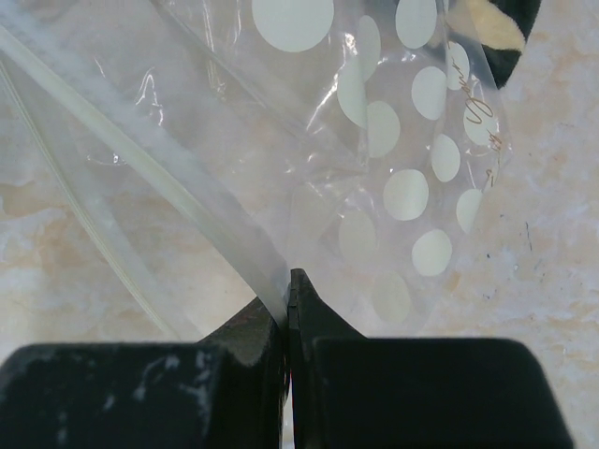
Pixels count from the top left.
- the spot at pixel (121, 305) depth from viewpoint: 11in.
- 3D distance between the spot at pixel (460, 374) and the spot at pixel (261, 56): 12in.
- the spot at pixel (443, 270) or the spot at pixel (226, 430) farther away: The spot at pixel (443, 270).
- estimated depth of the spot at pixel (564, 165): 12in.
